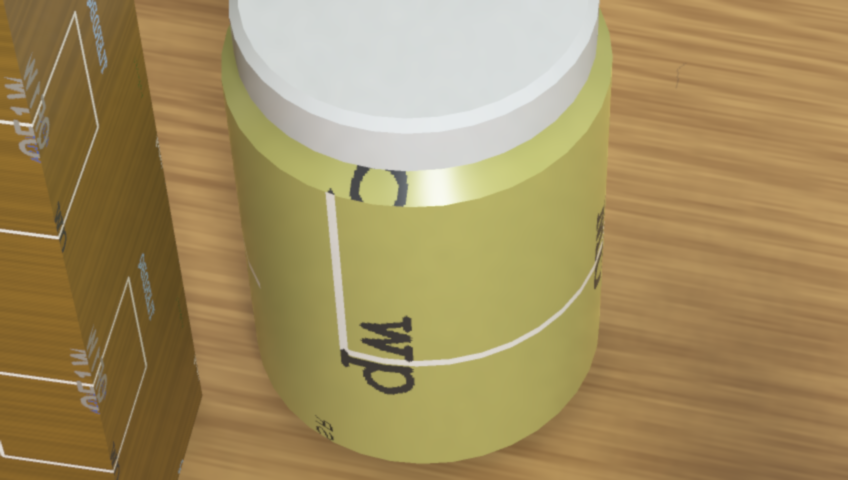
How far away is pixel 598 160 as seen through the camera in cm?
49.2

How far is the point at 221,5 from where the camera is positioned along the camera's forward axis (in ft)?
2.08

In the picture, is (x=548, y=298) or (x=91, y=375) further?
(x=548, y=298)

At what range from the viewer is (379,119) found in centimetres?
45.3

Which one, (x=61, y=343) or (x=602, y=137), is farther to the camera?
(x=602, y=137)

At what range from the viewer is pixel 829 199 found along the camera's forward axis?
0.59 meters

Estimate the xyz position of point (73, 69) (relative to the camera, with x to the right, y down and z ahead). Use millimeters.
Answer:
(-61, -30, 420)

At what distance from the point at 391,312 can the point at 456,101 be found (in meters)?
0.06

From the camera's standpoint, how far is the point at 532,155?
1.540 feet

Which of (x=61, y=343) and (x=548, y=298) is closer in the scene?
(x=61, y=343)

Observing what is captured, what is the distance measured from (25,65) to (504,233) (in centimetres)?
12.1

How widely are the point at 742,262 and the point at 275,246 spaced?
0.13 metres

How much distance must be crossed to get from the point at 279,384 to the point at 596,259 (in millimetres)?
79

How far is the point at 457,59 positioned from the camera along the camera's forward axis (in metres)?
0.46

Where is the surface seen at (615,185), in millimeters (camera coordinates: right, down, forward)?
(47, -13, 592)

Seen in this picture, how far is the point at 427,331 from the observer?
497 mm

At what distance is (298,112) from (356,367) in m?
0.07

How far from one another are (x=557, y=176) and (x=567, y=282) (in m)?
0.04

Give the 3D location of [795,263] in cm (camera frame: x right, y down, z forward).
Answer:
(8.9, 0.6, 57.6)

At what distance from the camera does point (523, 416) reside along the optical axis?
53.3cm

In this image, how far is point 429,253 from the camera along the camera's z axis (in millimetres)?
477
